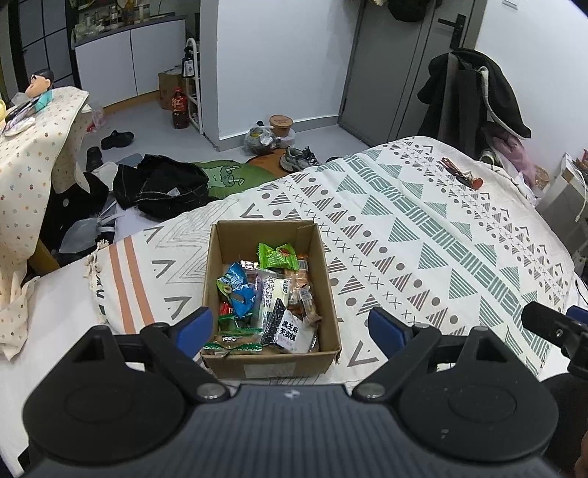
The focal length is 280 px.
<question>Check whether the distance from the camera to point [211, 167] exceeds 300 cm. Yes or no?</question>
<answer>No.</answer>
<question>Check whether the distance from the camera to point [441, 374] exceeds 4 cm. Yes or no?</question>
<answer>Yes.</answer>
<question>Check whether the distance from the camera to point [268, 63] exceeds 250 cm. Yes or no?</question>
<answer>No.</answer>
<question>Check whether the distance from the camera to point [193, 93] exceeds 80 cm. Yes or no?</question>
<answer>Yes.</answer>
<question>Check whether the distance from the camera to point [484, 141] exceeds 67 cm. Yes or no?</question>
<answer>Yes.</answer>
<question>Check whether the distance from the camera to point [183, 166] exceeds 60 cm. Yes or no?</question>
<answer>Yes.</answer>
